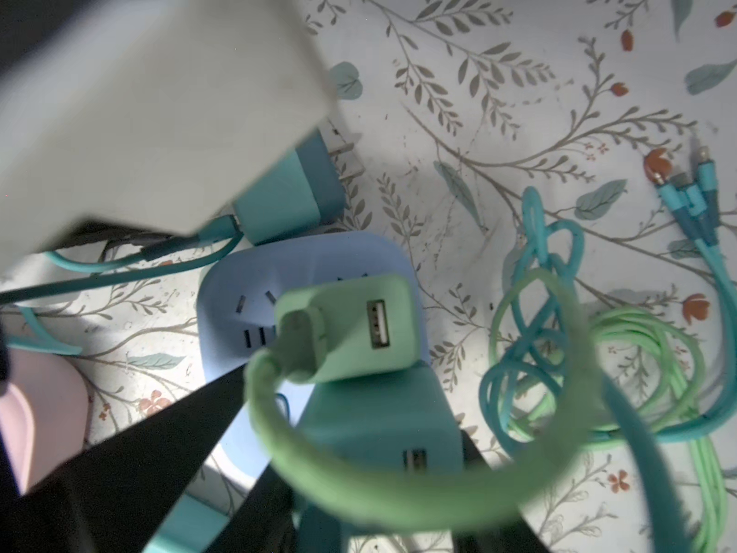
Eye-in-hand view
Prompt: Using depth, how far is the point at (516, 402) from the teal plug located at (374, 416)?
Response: roughly 12.5 cm

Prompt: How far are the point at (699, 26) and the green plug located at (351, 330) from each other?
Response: roughly 23.2 cm

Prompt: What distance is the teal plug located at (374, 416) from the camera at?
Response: roughly 7.2 cm

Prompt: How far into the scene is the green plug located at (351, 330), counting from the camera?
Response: roughly 8.6 cm

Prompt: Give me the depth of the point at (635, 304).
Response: roughly 16.0 cm

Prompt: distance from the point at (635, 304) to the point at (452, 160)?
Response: roughly 12.2 cm

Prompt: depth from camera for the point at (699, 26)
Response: roughly 15.1 cm

